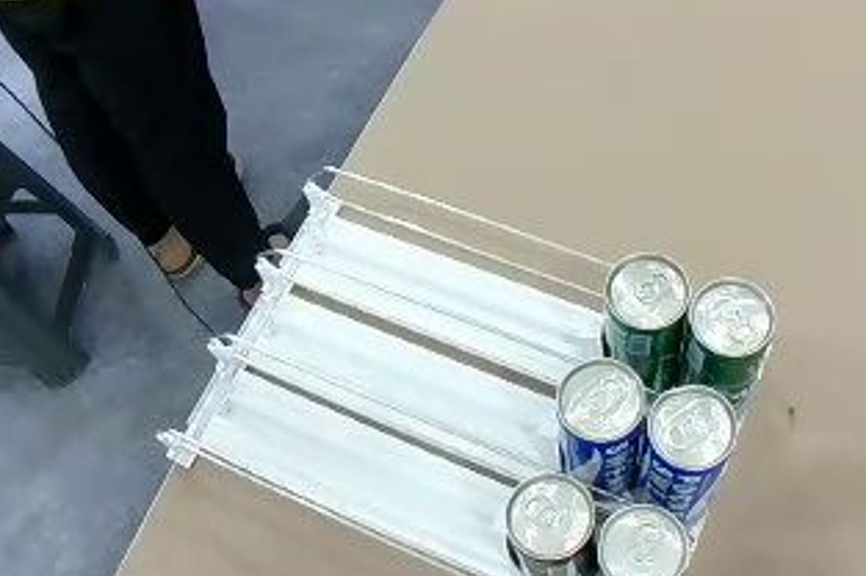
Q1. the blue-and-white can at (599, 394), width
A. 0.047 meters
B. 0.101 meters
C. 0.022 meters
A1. A. 0.047 meters

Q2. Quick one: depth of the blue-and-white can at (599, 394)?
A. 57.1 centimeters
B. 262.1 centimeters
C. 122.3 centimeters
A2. A. 57.1 centimeters

